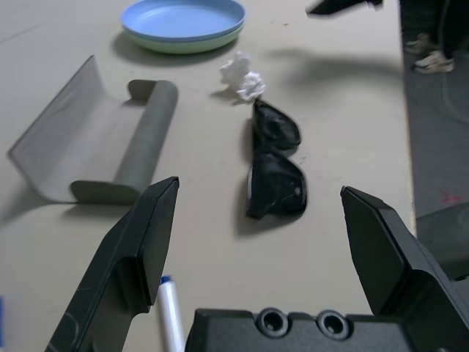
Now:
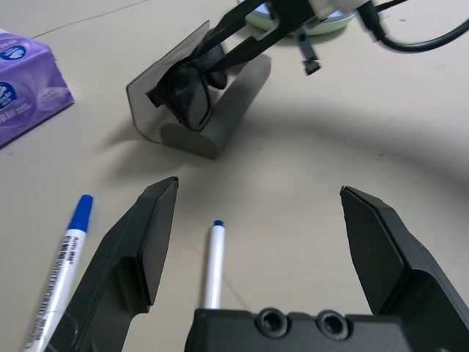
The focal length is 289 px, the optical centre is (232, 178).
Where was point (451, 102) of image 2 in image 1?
[345, 96]
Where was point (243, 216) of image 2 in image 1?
[189, 260]
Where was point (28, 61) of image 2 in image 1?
out of view
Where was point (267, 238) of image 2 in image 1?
[221, 277]
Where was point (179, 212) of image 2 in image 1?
hidden
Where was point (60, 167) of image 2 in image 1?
out of view
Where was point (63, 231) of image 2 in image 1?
out of view
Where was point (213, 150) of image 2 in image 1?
[135, 196]
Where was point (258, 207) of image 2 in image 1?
[202, 246]
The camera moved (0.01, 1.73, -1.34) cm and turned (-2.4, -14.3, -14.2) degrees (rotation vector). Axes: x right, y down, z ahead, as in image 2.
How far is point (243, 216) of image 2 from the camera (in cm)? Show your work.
Same point in image 1: (189, 260)
Lens distortion: small
With the camera's turn undone = (189, 260) rotated by (2.4, 14.3, 14.2) degrees = (244, 242)
Disparity in y = 242 - 216 = 26 px
Pixels from centre = 242 - 178 = 64 px
Depth = (focal length · move down - pixels from centre · move ahead) / disparity = (289 · 1.73 - 64 · (-1.34)) / 26 = (499.97 - (-85.76)) / 26 = 585.73 / 26 = 22.5 cm
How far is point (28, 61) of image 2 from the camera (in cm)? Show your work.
Same point in image 1: out of view, so can't triangulate
Depth ≈ 26.4 cm
